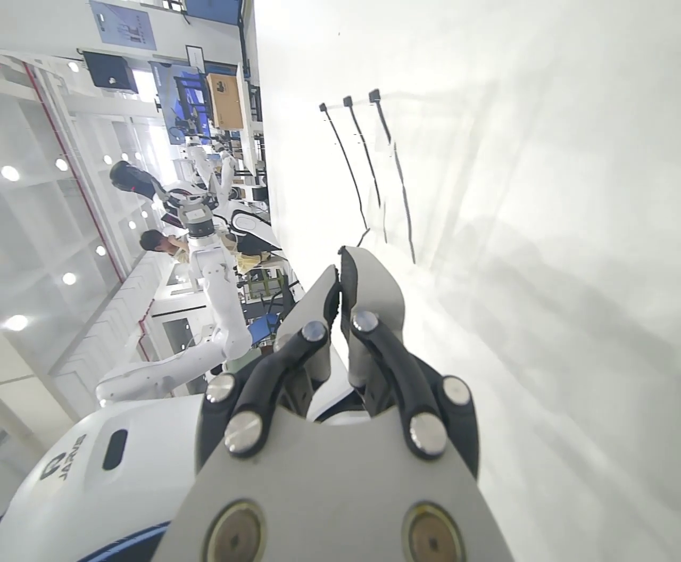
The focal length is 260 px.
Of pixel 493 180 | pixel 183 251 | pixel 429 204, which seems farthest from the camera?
pixel 183 251

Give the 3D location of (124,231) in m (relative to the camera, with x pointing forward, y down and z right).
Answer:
(5.152, -0.803, -4.842)

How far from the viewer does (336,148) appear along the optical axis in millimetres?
262

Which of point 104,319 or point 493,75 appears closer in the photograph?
point 493,75

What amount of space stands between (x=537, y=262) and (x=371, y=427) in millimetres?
92

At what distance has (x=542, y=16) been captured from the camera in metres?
0.087

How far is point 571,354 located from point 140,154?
6.686m

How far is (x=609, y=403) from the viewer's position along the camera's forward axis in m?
0.082

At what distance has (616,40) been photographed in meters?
0.071

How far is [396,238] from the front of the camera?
18.4 centimetres

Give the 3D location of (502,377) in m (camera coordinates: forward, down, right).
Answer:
(0.117, 0.054, 0.077)

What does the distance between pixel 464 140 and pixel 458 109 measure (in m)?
0.016

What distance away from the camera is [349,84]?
0.216m

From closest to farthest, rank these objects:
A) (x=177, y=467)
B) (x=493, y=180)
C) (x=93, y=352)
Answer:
(x=493, y=180) → (x=177, y=467) → (x=93, y=352)

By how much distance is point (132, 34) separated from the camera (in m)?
3.557

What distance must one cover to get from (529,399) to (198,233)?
0.690 metres

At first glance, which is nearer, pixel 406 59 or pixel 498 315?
pixel 498 315

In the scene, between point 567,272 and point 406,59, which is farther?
point 406,59

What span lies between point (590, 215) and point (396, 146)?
0.121 m

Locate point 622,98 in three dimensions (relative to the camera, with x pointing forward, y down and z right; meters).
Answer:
(0.073, -0.052, 0.084)

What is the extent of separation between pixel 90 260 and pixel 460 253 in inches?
254.35

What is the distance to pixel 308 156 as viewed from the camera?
351 millimetres

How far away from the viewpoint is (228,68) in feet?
13.078
